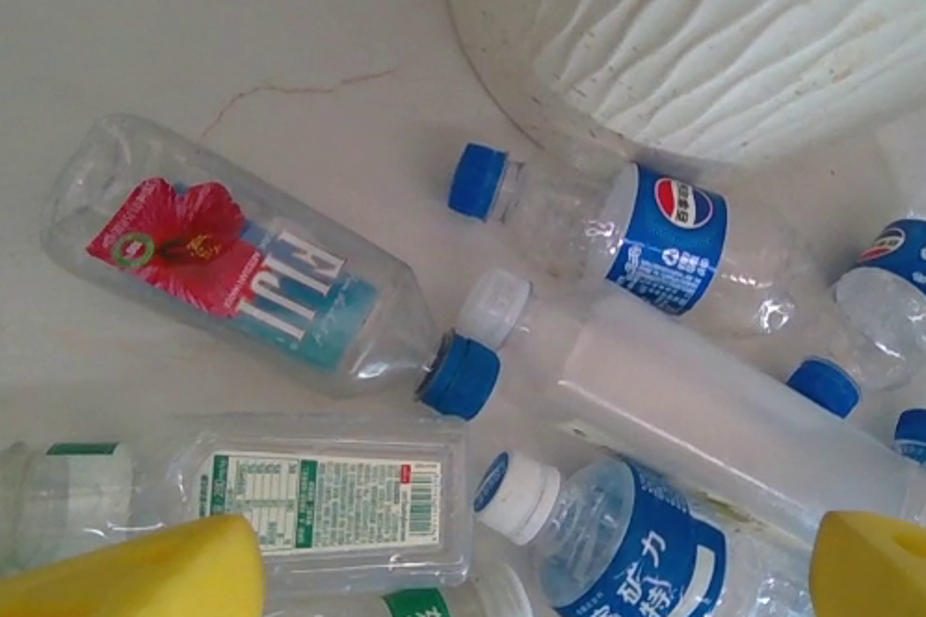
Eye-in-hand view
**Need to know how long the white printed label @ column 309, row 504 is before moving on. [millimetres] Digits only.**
73

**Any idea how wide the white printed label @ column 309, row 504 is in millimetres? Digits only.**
28

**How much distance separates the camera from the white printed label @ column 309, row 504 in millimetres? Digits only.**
225

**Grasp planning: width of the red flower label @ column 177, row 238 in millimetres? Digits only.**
48

